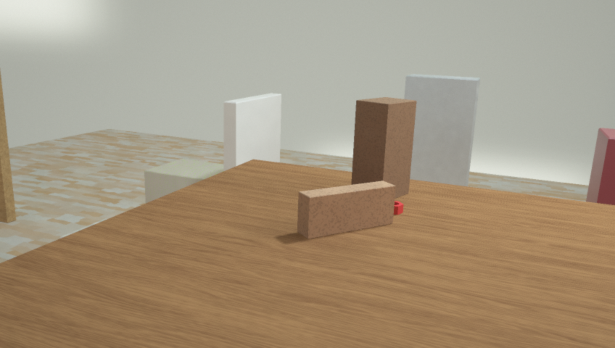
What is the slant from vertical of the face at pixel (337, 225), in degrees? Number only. 0
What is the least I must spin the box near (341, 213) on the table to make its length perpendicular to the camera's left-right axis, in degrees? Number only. 59
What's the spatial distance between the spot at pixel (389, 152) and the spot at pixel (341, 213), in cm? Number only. 17
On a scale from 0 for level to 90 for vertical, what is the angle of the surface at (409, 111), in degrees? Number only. 90
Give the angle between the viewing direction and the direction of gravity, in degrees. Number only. 76
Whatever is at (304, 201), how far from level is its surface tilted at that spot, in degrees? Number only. 90
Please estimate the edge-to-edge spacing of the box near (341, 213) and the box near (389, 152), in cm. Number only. 7
